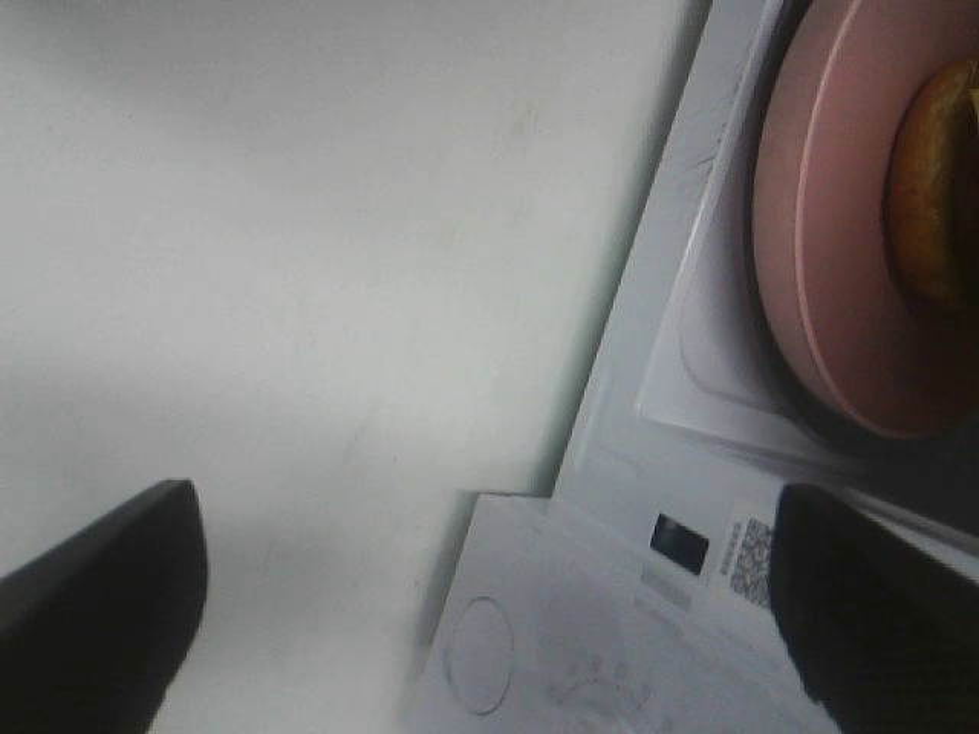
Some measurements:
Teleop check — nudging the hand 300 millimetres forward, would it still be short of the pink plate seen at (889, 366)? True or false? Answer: false
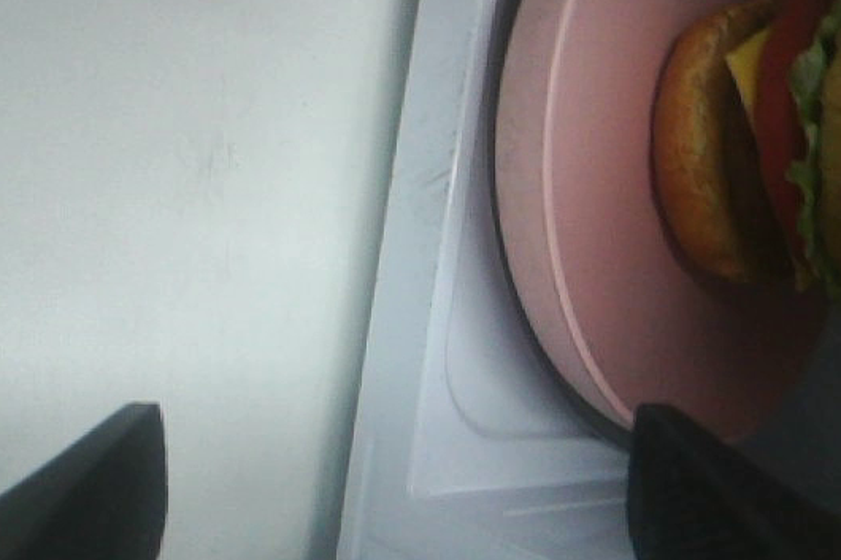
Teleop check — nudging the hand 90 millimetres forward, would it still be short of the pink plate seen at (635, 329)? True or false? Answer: true
